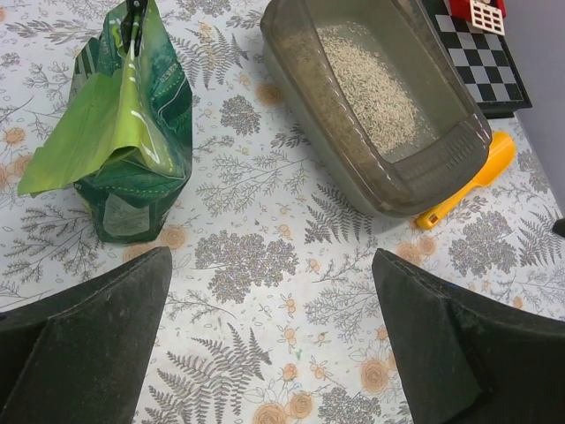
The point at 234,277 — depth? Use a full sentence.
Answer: From where the picture was taken, the point at 234,277 is about 42.2 cm away.
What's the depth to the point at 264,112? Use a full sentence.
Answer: The camera's distance to the point at 264,112 comes out to 49.7 cm.
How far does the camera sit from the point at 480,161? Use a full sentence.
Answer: From the lens, the point at 480,161 is about 49.7 cm away.
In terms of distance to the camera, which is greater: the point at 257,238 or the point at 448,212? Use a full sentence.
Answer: Between the point at 448,212 and the point at 257,238, the one that lies farther from the camera is the point at 448,212.
